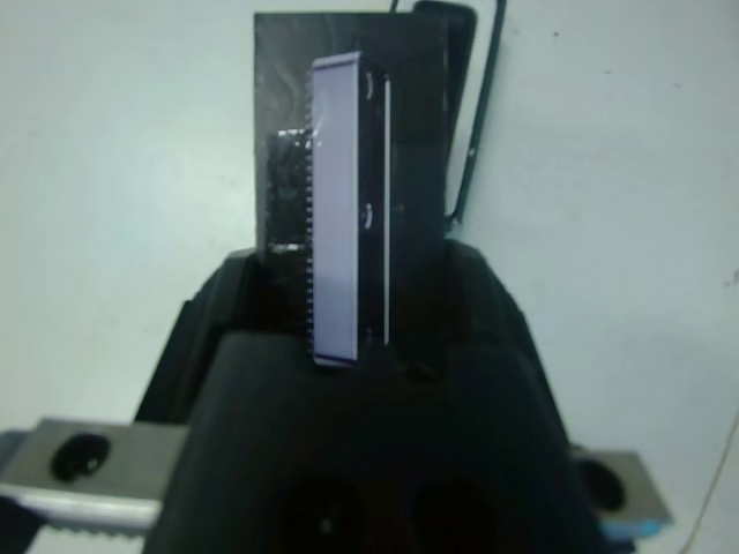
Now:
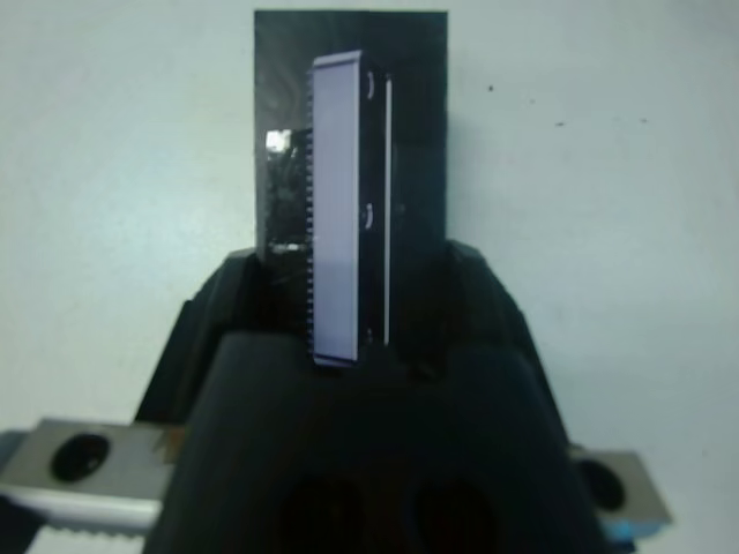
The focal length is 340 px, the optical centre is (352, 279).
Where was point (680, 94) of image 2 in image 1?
[708, 74]
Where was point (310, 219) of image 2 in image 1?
moved
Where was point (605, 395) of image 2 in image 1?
[596, 288]
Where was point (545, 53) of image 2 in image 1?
[605, 18]
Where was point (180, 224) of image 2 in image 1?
hidden
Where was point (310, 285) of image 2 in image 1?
moved
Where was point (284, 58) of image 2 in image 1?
moved
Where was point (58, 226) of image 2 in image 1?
[193, 70]
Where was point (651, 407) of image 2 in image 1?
[633, 308]
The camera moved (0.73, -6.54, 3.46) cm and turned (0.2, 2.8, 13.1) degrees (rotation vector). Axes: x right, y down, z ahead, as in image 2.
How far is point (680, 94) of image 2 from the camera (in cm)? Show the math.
Match in image 1: (708, 74)
Lens distortion: too large to triangulate
Depth by eye: about 14.3 cm
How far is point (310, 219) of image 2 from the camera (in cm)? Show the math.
Match in image 1: it moved, so can't triangulate
Depth by eye: about 9.5 cm
